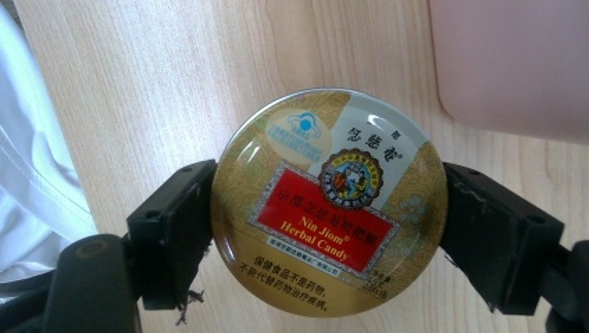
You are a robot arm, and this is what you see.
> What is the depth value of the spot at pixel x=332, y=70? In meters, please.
0.15
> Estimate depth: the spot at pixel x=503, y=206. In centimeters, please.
7
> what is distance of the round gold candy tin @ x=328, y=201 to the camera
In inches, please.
3
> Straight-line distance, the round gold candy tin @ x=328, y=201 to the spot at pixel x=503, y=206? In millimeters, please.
41
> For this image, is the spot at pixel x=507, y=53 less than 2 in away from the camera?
No
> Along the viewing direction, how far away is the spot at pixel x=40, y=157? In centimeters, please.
20
